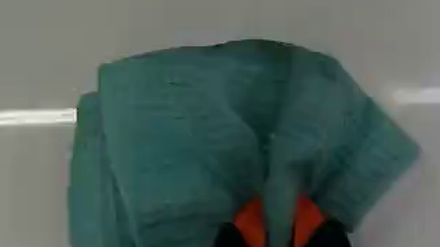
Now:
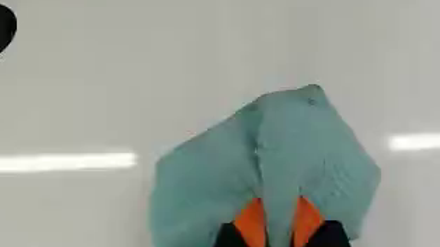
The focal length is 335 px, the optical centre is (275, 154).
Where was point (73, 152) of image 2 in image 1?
[8, 85]
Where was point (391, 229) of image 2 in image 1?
[430, 187]
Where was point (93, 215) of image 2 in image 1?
[36, 168]
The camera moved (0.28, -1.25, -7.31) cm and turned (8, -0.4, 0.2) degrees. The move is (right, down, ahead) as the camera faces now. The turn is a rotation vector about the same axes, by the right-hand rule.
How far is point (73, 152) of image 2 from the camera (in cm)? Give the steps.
Same point in image 1: (8, 85)
Lens distortion: small
Corrected for the turn = (8, 85) rotated by (-8, 0.4, -0.2) degrees = (16, 134)
Parallax in x = 16 − 73 = -57 px
Pixels from centre = 16 − 275 = -259 px
Depth = (focal length × move right − pixels from centre × move ahead) ÷ parallax = (335 × 0.28 − (-259) × (-7.31)) ÷ (-57) = (93.8 − 1893.29) ÷ (-57) = -1799.49 ÷ (-57) = 31.6 cm
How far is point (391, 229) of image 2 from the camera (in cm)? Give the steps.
Same point in image 1: (430, 187)
Lens distortion: small
Corrected for the turn = (430, 187) rotated by (-8, 0.4, -0.2) degrees = (437, 235)
Parallax in x = 437 − 391 = 46 px
Pixels from centre = 437 − 275 = 162 px
Depth = (focal length × move right − pixels from centre × move ahead) ÷ parallax = (335 × 0.28 − 162 × (-7.31)) ÷ 46 = (93.8 − (-1184.22)) ÷ 46 = 1278.02 ÷ 46 = 27.8 cm
